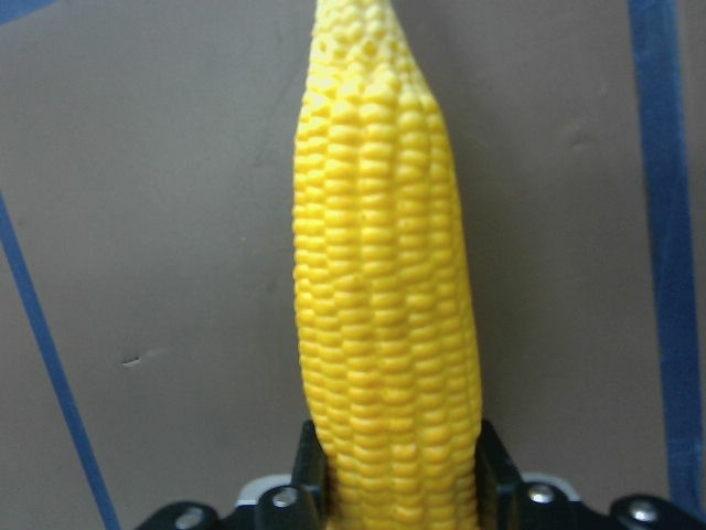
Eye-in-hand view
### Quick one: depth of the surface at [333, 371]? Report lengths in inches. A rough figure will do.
5 in

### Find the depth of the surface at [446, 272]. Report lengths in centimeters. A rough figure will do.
12 cm

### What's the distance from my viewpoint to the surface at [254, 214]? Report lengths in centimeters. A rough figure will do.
17 cm

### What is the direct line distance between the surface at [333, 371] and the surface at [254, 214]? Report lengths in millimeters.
69 mm

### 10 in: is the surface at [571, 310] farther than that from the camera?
No

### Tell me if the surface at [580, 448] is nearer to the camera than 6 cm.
No

